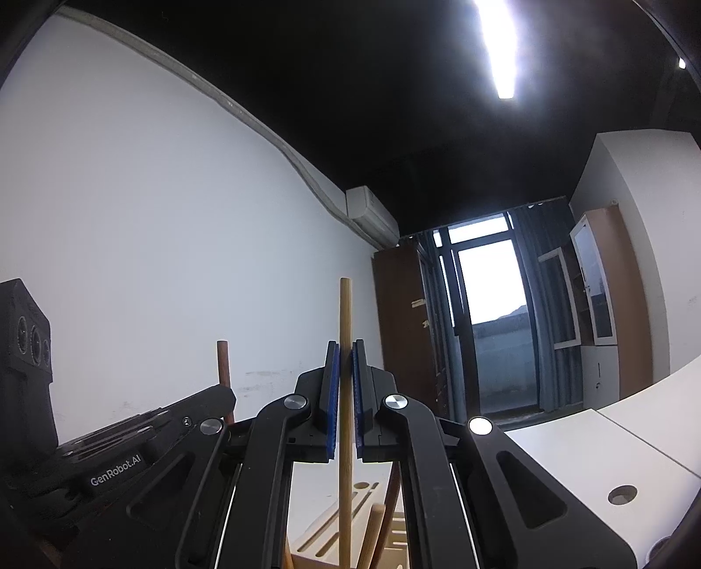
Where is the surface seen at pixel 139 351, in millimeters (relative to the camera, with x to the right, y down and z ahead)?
(-634, 190, 607)

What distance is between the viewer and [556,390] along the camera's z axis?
2.110m

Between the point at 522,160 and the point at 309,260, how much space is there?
7.198ft

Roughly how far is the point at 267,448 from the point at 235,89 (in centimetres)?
167.2

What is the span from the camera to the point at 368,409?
0.081m

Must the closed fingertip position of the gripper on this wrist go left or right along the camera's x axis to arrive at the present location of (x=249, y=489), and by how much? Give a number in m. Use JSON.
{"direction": "left", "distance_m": 0.025}

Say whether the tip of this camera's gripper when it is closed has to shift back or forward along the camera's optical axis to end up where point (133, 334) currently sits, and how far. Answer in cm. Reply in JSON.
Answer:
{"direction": "forward", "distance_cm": 47.2}

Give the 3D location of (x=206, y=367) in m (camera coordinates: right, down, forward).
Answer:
(-0.509, 0.279, 0.819)

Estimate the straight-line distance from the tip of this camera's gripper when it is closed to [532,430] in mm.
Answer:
769

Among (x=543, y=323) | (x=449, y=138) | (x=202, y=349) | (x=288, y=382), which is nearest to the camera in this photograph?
(x=202, y=349)

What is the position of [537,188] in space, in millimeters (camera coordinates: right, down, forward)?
(2075, -1110, 2324)

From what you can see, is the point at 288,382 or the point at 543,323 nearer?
the point at 288,382

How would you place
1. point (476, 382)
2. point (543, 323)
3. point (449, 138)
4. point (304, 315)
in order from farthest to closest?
point (476, 382) → point (543, 323) → point (449, 138) → point (304, 315)

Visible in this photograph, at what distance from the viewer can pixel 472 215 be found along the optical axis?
293.4cm

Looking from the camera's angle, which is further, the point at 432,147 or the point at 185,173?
the point at 432,147

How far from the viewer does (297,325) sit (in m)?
1.347

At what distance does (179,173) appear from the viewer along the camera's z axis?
2.727 ft

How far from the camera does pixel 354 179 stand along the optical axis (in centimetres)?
224.6

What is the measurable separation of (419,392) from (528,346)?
1.578m

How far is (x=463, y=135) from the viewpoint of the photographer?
1784 millimetres

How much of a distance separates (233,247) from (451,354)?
2.616 meters

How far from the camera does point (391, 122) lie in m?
1.674

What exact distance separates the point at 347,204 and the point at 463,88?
4.429 feet

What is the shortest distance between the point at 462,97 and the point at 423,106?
0.306 m

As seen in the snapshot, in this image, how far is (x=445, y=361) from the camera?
8.508 feet

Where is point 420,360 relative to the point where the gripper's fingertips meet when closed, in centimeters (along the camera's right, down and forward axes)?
(56.6, 55.8, 197.6)

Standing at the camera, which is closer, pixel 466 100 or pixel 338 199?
pixel 466 100
